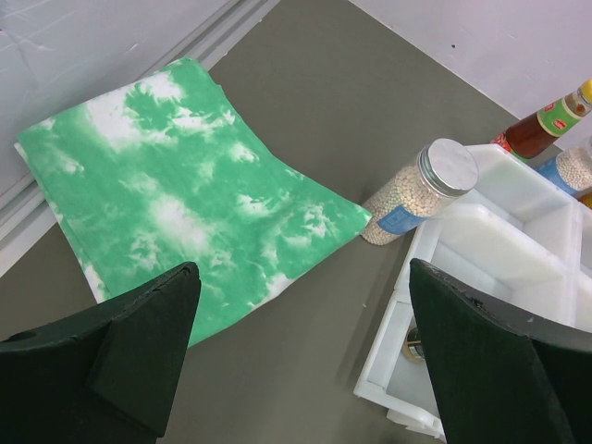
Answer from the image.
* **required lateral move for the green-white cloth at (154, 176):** left
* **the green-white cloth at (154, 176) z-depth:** 14.1 inches
